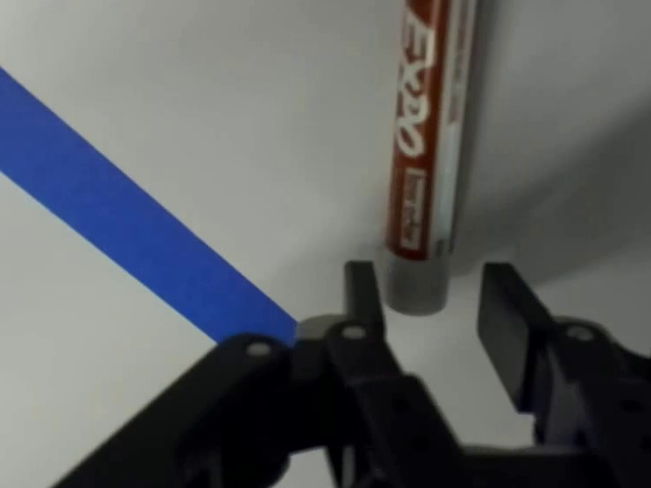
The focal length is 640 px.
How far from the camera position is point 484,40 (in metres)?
0.153

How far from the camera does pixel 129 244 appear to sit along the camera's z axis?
0.179 m

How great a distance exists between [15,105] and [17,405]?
105 mm

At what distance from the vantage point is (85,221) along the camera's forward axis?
175 mm

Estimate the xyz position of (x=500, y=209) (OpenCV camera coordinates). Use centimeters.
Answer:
(4.8, -0.9, 17.7)

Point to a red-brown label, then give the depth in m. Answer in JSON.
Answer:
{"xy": [411, 204], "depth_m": 0.162}

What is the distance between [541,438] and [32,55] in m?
0.142

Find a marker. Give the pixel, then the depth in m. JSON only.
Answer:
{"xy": [431, 116], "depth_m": 0.150}

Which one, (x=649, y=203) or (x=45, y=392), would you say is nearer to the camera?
(x=649, y=203)

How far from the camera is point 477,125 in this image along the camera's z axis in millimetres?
164

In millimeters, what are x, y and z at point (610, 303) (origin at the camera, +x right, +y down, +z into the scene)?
(85, 18, 195)

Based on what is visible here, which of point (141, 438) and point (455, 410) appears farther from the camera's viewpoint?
point (455, 410)

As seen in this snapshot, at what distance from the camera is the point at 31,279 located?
0.185 meters

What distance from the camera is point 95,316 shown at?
19.2cm

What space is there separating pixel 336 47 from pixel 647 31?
7.4cm

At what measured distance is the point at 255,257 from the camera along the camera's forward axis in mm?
183

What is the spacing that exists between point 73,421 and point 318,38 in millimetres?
151

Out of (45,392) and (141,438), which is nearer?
(141,438)

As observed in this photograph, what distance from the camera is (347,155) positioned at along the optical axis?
0.549 feet
